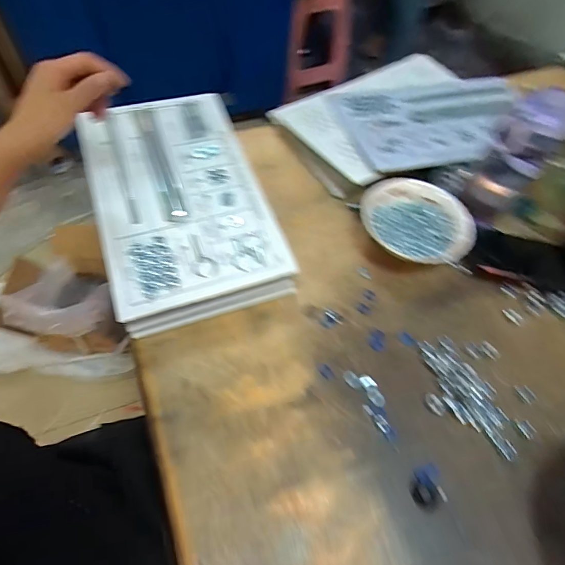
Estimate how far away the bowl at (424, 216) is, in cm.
58.4
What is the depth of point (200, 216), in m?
0.549
